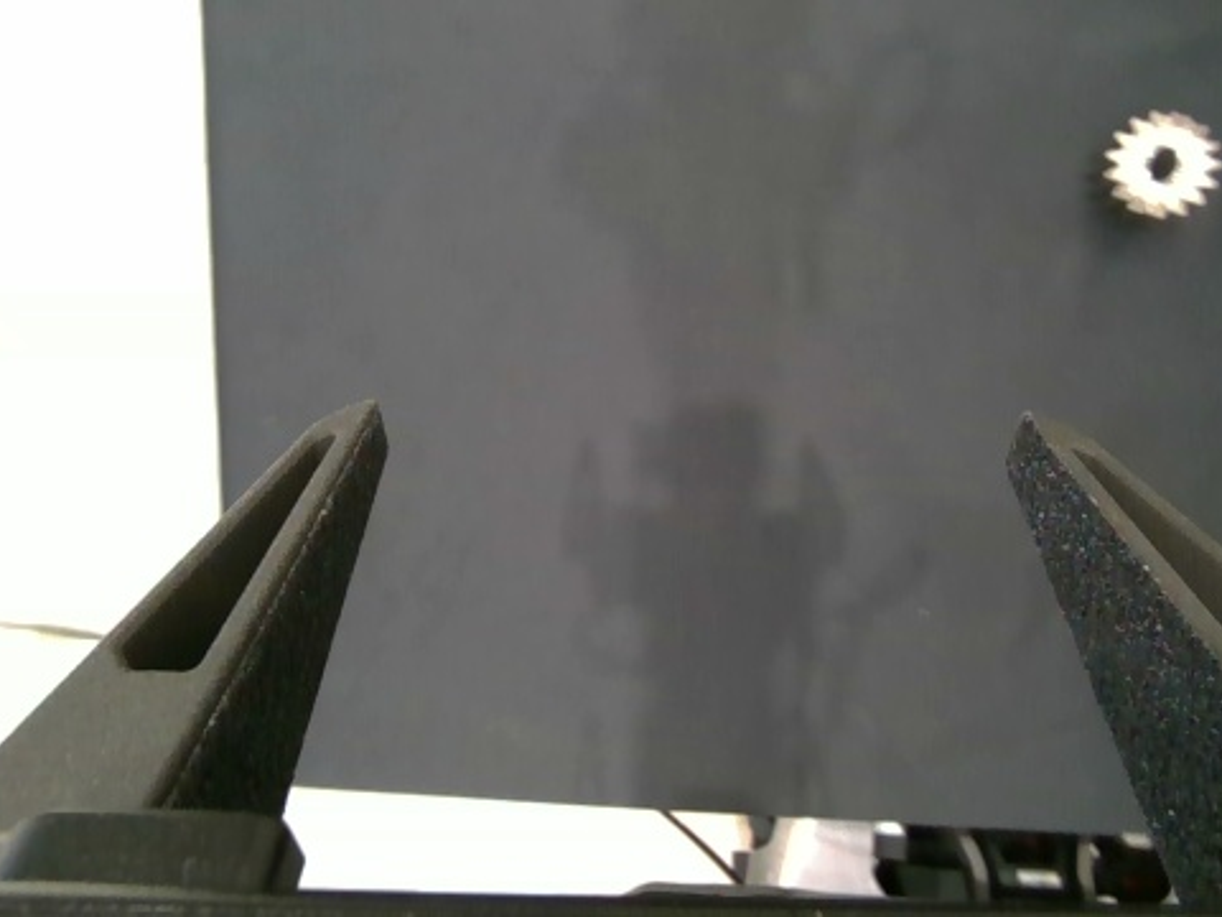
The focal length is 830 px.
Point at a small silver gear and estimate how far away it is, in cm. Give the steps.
Pixel: (1164, 156)
Endpoints: (1111, 165), (1220, 165)
Span in pixels = 1220 - 1111 = 109 px
Actual span ≈ 4.5 cm
Depth = focal length × actual span / span in pixels = 830 × 4.5 / 109 = 34.3 cm
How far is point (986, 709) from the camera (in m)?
0.396
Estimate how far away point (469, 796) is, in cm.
42.7
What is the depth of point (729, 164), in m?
0.386
